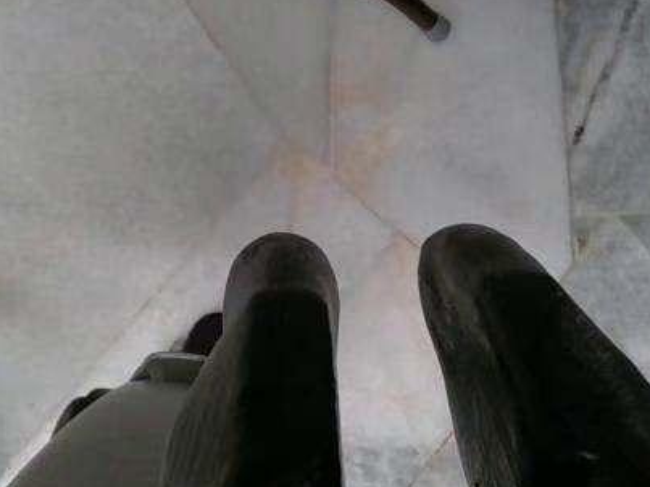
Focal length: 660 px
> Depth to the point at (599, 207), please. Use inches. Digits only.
27.8
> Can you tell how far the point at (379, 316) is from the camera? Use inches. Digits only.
26.0
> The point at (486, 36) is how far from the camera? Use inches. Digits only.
27.6
